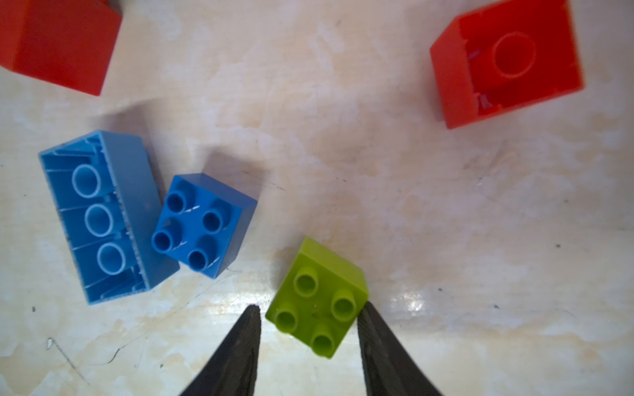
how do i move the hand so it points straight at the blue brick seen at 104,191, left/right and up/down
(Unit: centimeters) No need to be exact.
Left by 9 cm, up by 4 cm.
